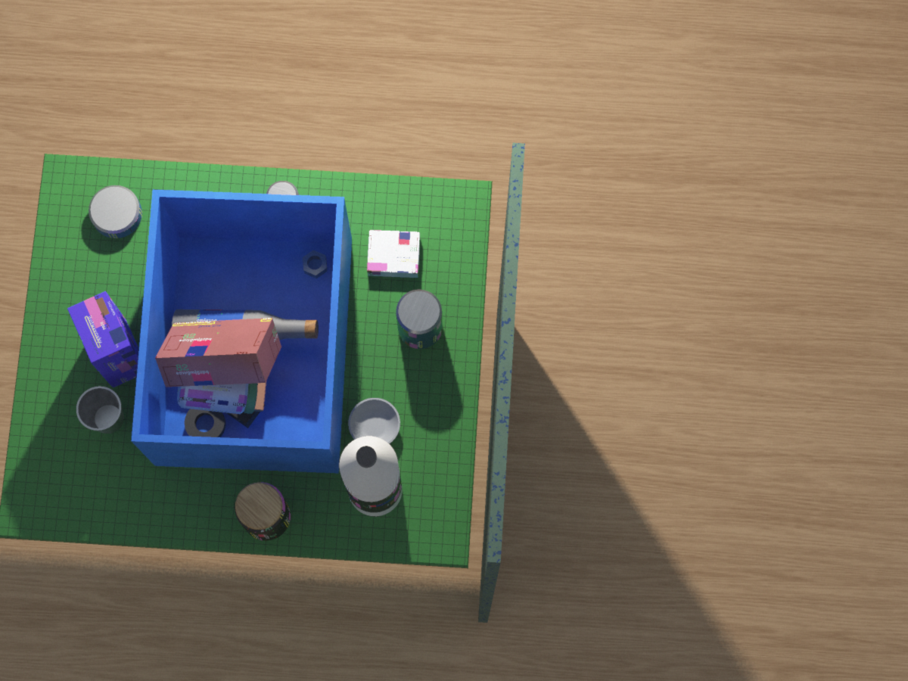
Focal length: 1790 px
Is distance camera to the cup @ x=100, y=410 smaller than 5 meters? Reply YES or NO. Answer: YES
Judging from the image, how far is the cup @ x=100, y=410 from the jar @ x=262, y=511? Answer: 0.36 meters
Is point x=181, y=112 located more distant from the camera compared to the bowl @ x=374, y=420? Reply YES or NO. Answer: YES
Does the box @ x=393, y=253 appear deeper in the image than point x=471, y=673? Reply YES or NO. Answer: NO
